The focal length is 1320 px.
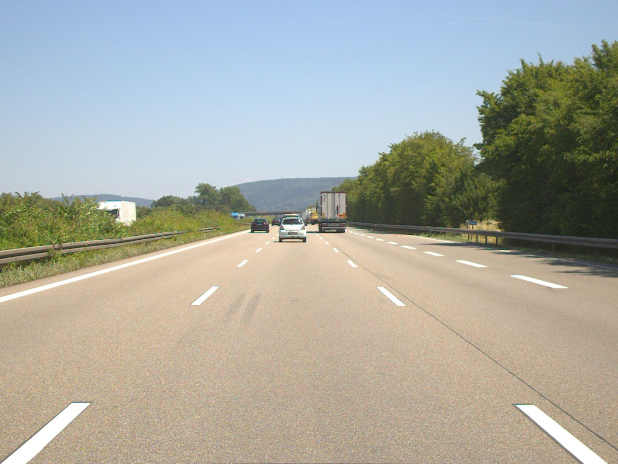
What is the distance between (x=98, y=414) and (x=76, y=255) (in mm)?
30167

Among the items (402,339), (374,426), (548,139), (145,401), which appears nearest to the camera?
(374,426)

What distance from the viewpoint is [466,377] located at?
12626 millimetres

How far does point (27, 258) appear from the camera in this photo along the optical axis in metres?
32.4

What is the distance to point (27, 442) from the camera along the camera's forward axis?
29.1 feet

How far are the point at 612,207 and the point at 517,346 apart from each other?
37.0 meters

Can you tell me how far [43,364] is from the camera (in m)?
13.6

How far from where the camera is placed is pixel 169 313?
20876 millimetres

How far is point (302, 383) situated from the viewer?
12181 mm

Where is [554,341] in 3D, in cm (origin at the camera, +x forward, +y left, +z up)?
(1640, -303, -134)

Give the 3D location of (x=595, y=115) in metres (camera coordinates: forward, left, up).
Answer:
(50.87, -10.99, 4.44)

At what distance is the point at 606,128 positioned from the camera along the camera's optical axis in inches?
1951

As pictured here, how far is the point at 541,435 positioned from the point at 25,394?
4.52m

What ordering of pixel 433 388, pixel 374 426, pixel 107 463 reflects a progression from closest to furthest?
pixel 107 463, pixel 374 426, pixel 433 388

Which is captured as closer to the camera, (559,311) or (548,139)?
(559,311)

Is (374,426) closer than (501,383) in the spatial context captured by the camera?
Yes

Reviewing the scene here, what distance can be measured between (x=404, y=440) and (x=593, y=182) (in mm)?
54243

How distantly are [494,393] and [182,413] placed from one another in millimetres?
2959

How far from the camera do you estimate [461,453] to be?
8595mm

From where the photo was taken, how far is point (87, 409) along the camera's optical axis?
409 inches

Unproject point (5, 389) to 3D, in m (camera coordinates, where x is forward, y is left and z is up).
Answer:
(11.65, 2.67, -1.38)

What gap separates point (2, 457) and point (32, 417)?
163cm

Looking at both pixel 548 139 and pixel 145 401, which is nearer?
pixel 145 401
